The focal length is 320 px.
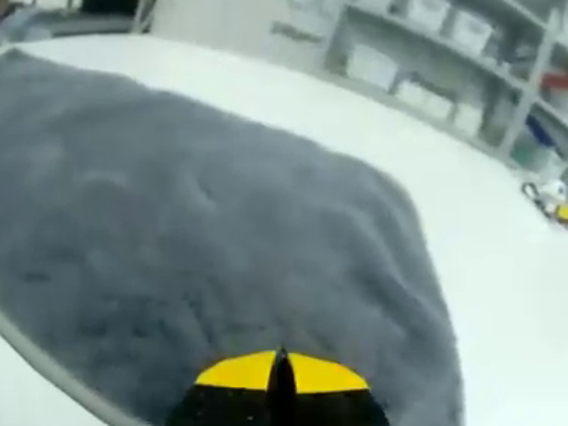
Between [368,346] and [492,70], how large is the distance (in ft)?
7.650

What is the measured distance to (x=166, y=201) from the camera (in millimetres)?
181

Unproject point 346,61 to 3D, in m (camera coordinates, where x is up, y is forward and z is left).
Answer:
(1.154, 2.194, -0.486)

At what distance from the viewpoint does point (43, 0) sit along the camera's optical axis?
277.3 centimetres

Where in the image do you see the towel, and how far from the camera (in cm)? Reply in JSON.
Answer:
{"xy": [146, 225], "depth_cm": 15.9}

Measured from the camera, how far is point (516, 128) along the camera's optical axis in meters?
1.801

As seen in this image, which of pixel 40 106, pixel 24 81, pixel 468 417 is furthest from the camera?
pixel 24 81

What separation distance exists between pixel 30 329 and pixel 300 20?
285.9 cm

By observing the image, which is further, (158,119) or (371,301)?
(158,119)

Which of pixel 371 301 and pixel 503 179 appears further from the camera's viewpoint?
pixel 503 179

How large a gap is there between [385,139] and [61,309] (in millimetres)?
534

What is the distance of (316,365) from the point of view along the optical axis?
0.322 feet

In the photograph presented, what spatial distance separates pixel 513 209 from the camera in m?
0.480

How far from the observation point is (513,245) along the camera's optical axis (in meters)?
0.324

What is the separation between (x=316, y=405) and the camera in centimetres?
7.5

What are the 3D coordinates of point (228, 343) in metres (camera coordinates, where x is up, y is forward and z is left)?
(-0.053, 0.120, 0.022)

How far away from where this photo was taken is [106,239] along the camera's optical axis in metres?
0.140

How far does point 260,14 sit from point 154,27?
0.974m
